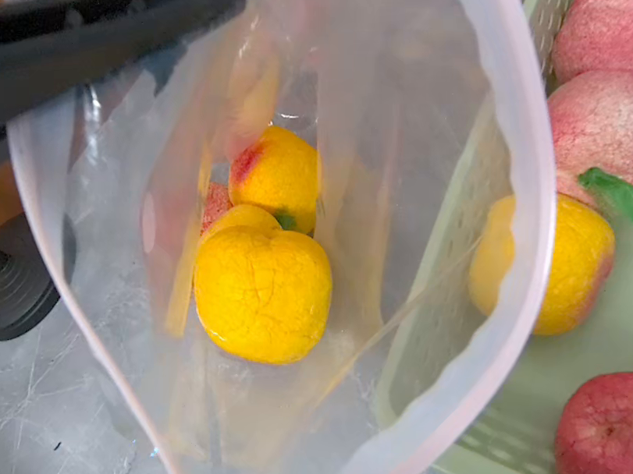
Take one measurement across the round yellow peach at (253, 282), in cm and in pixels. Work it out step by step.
Real span ≈ 6.4 cm
Endpoints: (193, 272), (331, 296)
Span in the image = √((331 − 193)² + (296 − 272)²) = 140 px
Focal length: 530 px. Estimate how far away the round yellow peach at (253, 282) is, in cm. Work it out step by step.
Depth = focal length × real span / span in the image = 530 × 6.4 / 140 = 24.2 cm
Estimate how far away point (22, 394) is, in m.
0.407
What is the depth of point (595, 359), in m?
0.260
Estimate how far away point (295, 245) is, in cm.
24.0
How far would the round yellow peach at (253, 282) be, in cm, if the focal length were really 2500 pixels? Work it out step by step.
Depth = focal length × real span / span in the image = 2500 × 6.4 / 140 = 114.3 cm
